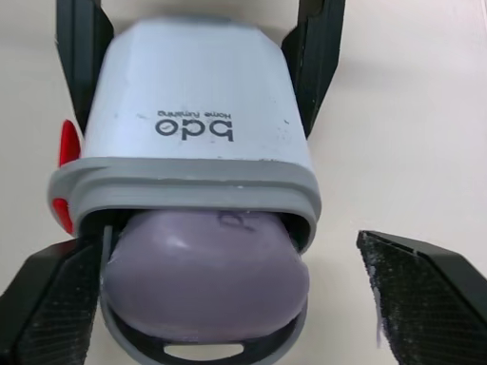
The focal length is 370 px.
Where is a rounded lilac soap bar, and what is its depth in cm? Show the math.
Location: (204, 283)
Endpoints: (104, 277), (308, 277)
Span in the image = 308 - 104 = 204 px
Physical span ≈ 4.7 cm
Distance = focal length · physical span / span in the image = 370 · 4.7 / 204 = 8.5 cm
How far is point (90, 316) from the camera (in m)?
0.092
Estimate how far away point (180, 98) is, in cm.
10.5
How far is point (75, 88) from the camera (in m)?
0.120
